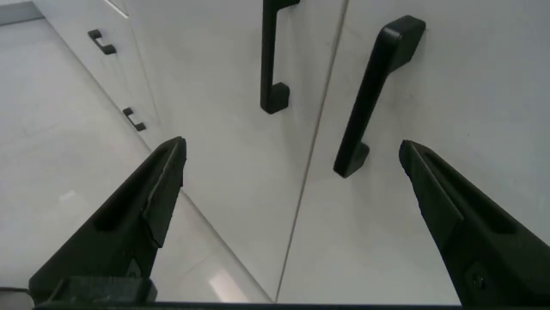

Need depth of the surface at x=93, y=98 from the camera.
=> 1133 mm
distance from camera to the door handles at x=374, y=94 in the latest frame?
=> 142 mm
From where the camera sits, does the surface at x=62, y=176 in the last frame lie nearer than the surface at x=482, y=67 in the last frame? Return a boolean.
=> False
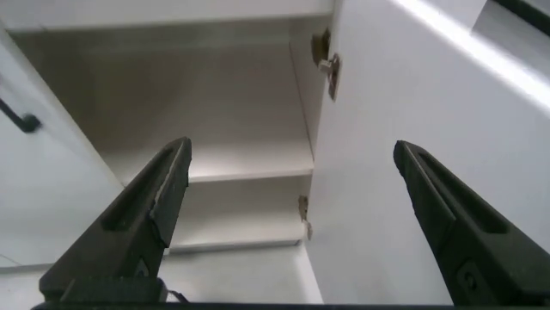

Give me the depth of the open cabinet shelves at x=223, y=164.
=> 560 mm
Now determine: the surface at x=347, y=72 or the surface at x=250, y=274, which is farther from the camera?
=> The surface at x=250, y=274
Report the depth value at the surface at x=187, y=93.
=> 687 mm
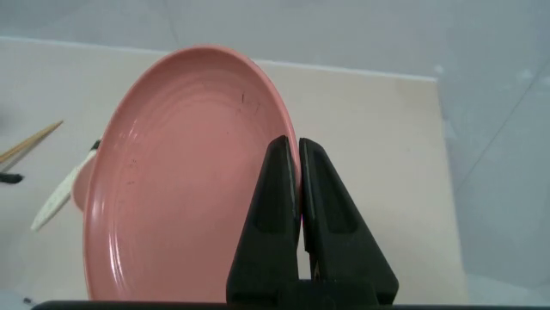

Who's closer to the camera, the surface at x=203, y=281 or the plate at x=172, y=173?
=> The surface at x=203, y=281
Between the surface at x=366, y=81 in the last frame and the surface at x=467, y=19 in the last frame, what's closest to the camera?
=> The surface at x=467, y=19 in the last frame
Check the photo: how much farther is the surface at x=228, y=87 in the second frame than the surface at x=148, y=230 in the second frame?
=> 627 mm
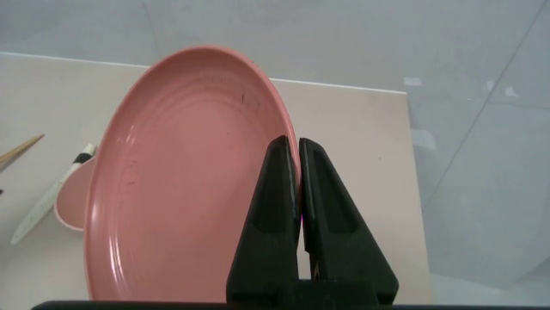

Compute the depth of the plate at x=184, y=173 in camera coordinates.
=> 174 mm
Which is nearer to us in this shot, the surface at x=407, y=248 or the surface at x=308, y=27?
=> The surface at x=407, y=248
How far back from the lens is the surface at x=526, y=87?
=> 544 mm
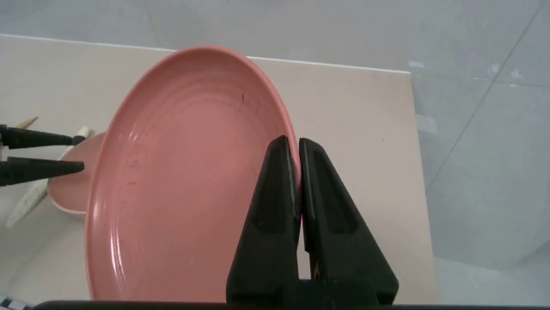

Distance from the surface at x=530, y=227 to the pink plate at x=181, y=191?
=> 1059 mm
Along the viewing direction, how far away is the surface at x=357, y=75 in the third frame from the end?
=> 606 mm
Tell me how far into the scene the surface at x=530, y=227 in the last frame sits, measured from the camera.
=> 823 mm
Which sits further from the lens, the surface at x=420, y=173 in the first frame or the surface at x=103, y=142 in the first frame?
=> The surface at x=103, y=142 in the first frame
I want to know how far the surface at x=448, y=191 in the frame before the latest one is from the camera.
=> 764 mm
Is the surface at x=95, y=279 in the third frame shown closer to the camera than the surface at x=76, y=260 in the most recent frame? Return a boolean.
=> True
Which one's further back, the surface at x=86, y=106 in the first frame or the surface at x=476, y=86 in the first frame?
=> The surface at x=86, y=106 in the first frame
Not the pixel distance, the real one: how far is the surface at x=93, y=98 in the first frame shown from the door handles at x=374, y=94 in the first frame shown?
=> 1275 mm
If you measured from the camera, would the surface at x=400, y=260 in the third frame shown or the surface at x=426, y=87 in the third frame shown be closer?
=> The surface at x=400, y=260 in the third frame shown
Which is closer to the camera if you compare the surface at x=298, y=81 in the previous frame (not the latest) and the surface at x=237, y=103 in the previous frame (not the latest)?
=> The surface at x=237, y=103 in the previous frame (not the latest)
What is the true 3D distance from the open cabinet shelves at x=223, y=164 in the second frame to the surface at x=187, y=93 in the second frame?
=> 237 mm
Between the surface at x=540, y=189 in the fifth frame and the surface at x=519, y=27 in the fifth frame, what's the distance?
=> 465 mm
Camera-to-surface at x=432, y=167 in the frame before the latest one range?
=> 725 mm
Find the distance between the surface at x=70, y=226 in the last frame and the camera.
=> 401 mm
